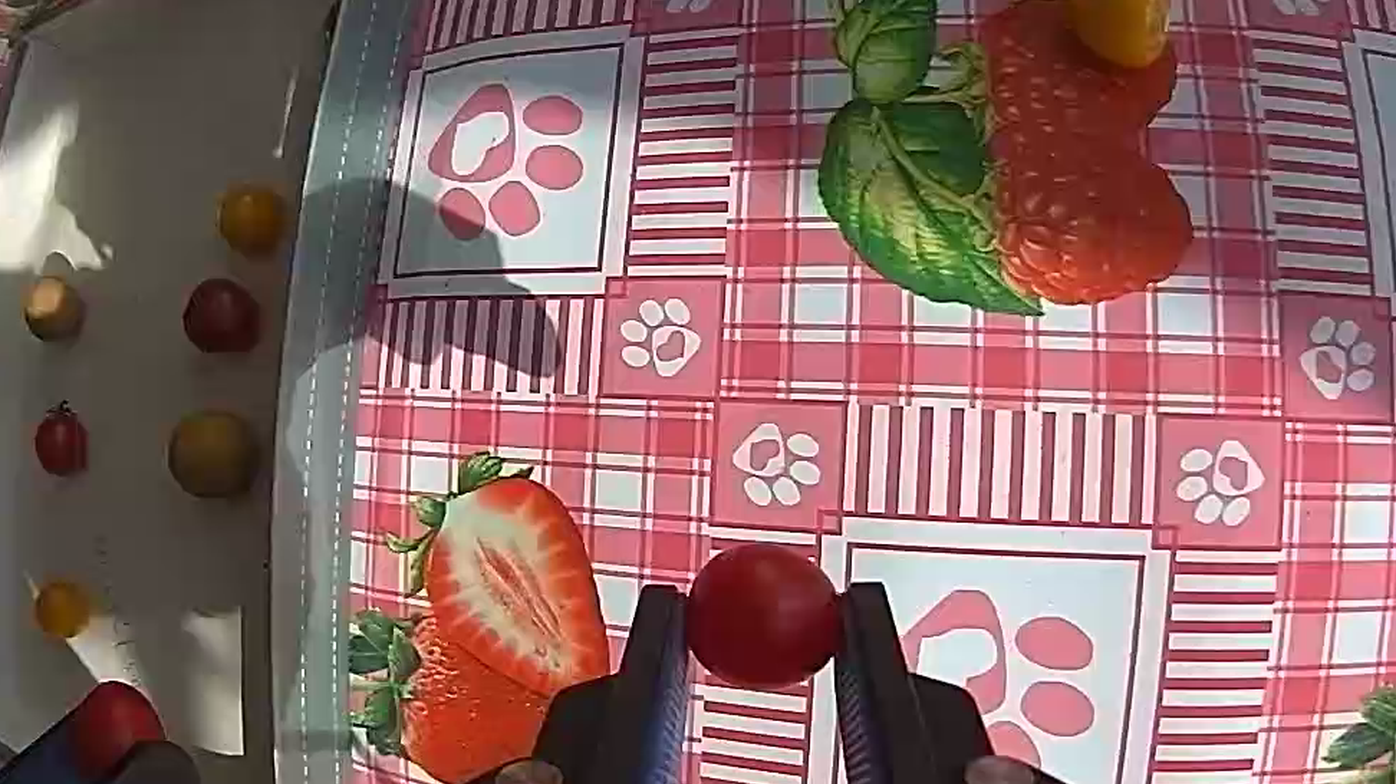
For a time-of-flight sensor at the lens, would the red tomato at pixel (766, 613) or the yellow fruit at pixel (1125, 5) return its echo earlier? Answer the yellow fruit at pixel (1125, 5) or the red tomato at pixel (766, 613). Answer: The red tomato
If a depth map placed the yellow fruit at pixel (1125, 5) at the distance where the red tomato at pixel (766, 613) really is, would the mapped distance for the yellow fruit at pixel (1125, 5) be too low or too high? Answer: Too low
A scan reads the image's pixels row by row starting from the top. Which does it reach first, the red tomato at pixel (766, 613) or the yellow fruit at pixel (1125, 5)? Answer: The yellow fruit
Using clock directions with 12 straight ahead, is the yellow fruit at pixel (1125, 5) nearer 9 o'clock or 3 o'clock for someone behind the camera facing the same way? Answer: 3 o'clock
